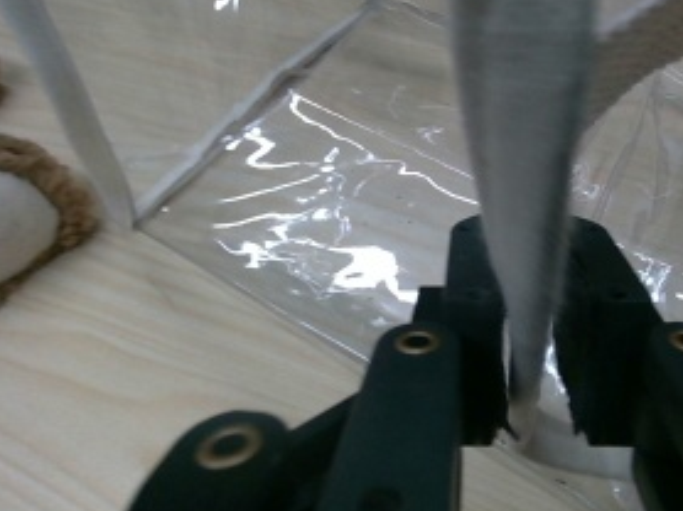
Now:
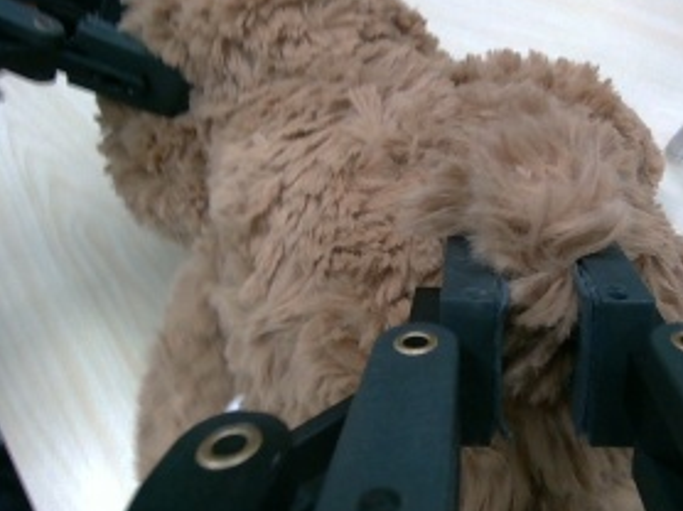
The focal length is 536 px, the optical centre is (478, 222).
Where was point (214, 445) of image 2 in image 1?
on the gripper
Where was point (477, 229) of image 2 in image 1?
moved
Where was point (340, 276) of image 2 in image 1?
out of view
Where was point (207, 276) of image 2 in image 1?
out of view
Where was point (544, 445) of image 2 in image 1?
moved
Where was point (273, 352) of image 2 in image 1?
out of view
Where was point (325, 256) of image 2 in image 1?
out of view
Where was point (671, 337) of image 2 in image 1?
on the gripper
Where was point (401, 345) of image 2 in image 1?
on the gripper
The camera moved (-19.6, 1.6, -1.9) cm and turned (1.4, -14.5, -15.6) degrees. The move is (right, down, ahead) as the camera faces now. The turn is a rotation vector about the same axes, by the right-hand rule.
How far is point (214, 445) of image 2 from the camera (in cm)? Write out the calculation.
Same point in image 1: it moves with the camera, so can't triangulate
Estimated depth ≈ 5.5 cm
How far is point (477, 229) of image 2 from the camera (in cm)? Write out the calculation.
Same point in image 1: it moved, so can't triangulate
Estimated depth ≈ 9.5 cm
